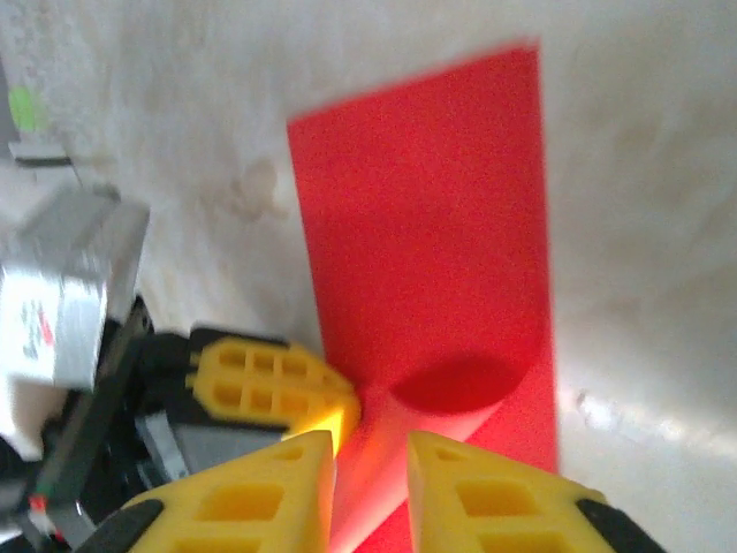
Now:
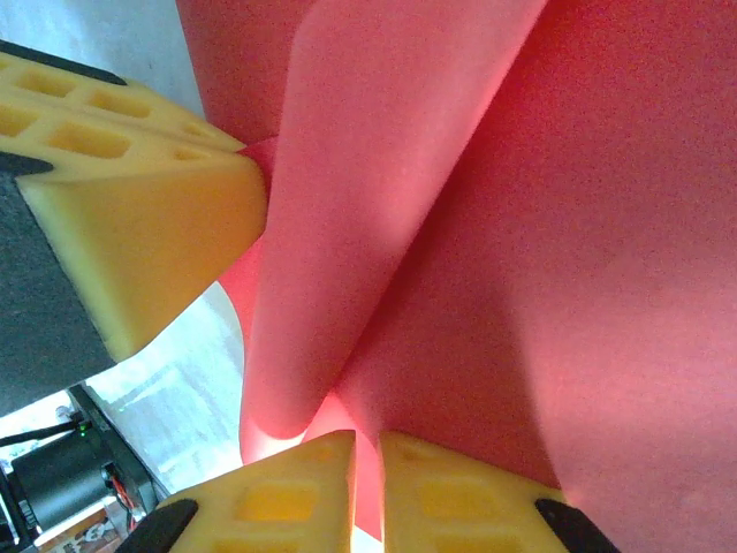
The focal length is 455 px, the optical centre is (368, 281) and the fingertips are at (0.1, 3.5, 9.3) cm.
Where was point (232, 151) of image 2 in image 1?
[347, 392]
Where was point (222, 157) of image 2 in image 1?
[343, 398]
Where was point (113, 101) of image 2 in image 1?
[290, 366]
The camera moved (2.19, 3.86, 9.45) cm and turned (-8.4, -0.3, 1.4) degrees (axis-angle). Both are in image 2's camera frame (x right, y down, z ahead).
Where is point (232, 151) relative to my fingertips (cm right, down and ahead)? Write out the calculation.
Same point in image 1: (347, 392)
Lens distortion: small
Without the rotation = (347, 392) rotated by (8.4, 0.3, -1.4) degrees = (352, 324)
Shift in y = 324 - 151 = 173 px
Pixels from centre = 324 - 281 = 43 px
Depth = (focal length × move down - pixels from centre × move ahead) / shift = (455 × 3.86 - 43 × 9.45) / 173 = (1756.3 - 406.35) / 173 = 1349.95 / 173 = 7.8 cm
Right of the camera = (x - centre x) × depth / focal length = (232 - 368) × 7.8 / 455 = -2.3 cm
Down from the camera = (y - centre y) × depth / focal length = (151 - 281) × 7.8 / 455 = -2.2 cm
From the fingertips = (right, down, depth) - fingertips = (-2.3, -2.2, 7.8) - (0.1, 3.5, 9.3) = (-2.4, -5.7, -1.5) cm
Between the fingers? no
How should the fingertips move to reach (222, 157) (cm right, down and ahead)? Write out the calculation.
Same point in image 1: (343, 398)
Lens distortion: small
Without the rotation = (343, 398) rotated by (8.4, 0.3, -1.4) degrees = (348, 330)
Shift in y = 330 - 157 = 173 px
Pixels from centre = 330 - 281 = 49 px
Depth = (focal length × move down - pixels from centre × move ahead) / shift = (455 × 3.86 - 49 × 9.45) / 173 = (1756.3 - 463.05) / 173 = 1293.25 / 173 = 7.5 cm
Right of the camera = (x - centre x) × depth / focal length = (222 - 368) × 7.5 / 455 = -2.4 cm
Down from the camera = (y - centre y) × depth / focal length = (157 - 281) × 7.5 / 455 = -2.0 cm
From the fingertips = (right, down, depth) - fingertips = (-2.4, -2.0, 7.5) - (0.1, 3.5, 9.3) = (-2.5, -5.5, -1.8) cm
Between the fingers? no
